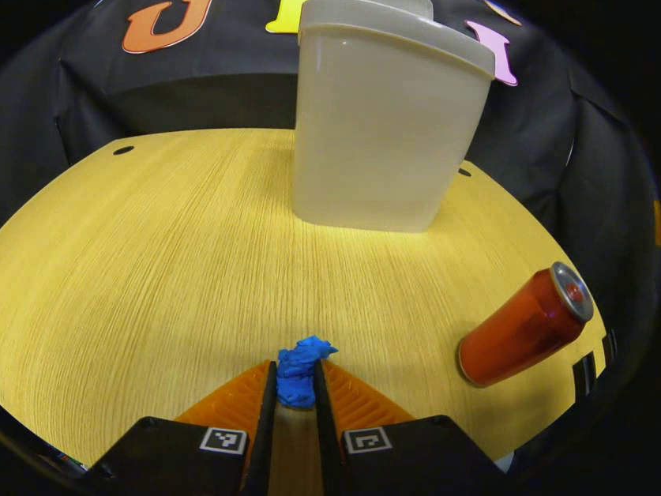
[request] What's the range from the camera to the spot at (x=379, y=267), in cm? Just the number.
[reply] 23.9
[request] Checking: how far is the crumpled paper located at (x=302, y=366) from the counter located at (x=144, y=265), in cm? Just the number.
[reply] 17.3
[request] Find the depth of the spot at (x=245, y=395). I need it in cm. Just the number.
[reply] 9.5
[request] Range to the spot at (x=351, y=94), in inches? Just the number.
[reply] 6.4
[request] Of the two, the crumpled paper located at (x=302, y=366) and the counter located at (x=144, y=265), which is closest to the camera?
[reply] crumpled paper
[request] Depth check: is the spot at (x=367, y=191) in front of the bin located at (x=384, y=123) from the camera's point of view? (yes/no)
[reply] No
